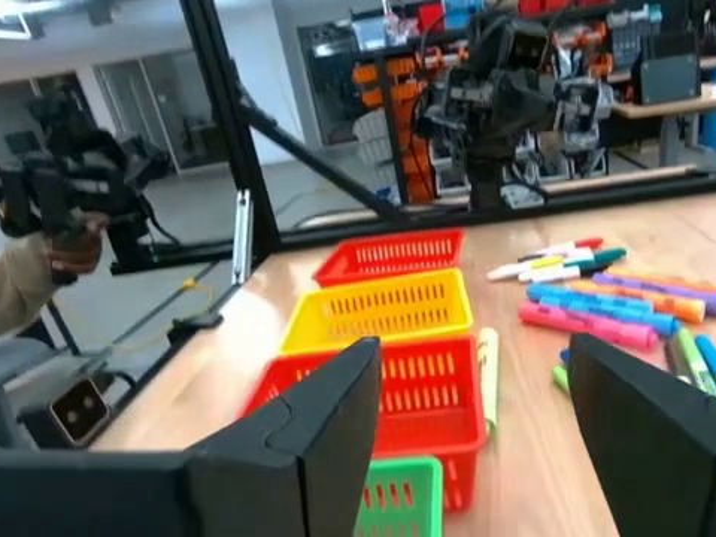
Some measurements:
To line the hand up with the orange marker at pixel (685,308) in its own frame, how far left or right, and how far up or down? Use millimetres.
209 to the right; 118 down
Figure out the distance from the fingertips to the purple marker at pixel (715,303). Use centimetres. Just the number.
37.8
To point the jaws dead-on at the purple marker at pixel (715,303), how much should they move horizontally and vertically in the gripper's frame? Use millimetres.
233 to the right; 113 down
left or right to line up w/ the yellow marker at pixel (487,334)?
right
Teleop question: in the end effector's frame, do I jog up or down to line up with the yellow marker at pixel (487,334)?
down
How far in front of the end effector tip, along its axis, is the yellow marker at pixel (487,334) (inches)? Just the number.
10.5
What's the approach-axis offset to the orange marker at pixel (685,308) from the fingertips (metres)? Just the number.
0.277
